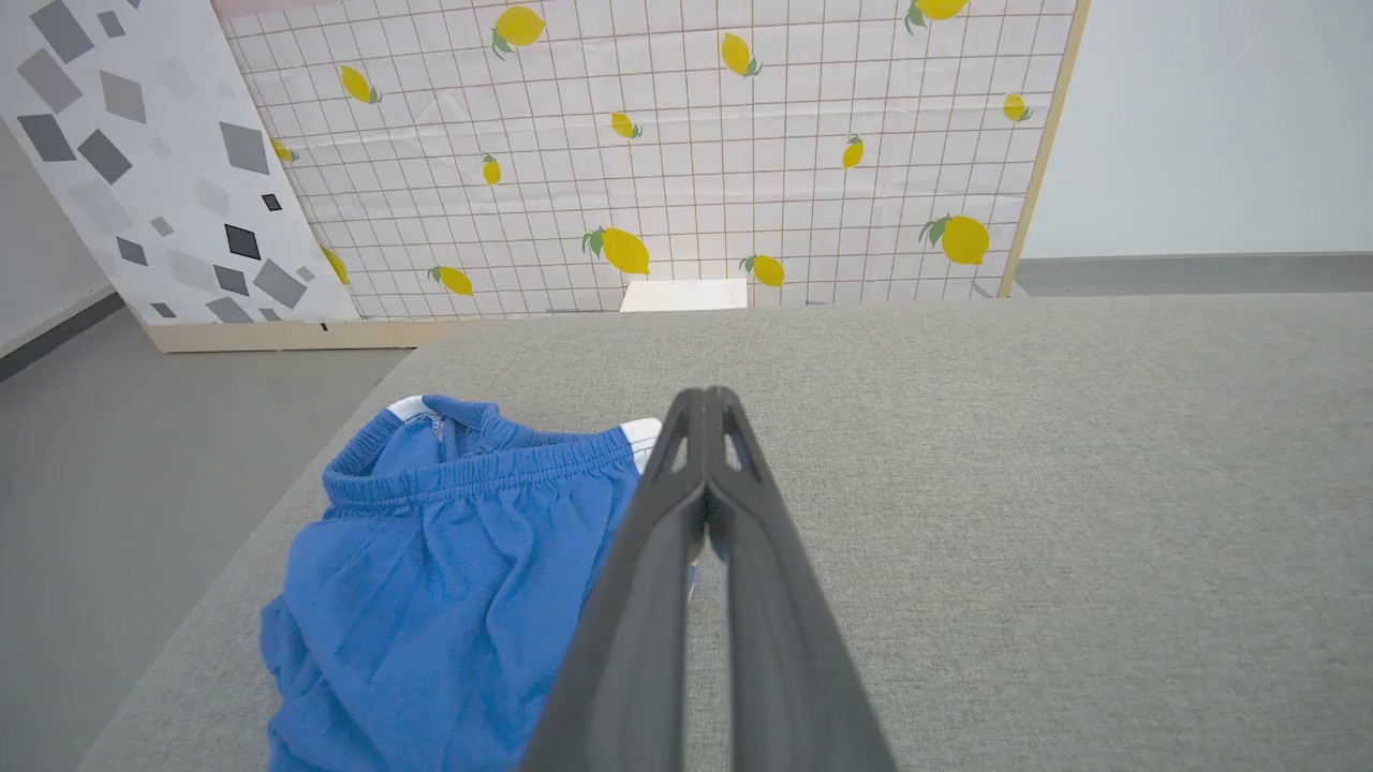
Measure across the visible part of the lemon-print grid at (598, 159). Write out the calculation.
Physical size: about 119.2 cm
Endpoints: (298, 159), (1033, 159)
Size in the image = 1033 - 298 = 735 px
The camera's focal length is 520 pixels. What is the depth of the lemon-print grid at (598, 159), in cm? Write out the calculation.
Depth = focal length * physical size / size in the image = 520 * 119.2 / 735 = 84.3 cm
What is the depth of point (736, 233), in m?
0.894
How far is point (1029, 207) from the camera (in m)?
0.833
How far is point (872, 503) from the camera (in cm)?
26.1
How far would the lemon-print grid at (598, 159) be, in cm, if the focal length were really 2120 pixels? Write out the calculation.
Depth = focal length * physical size / size in the image = 2120 * 119.2 / 735 = 343.8 cm
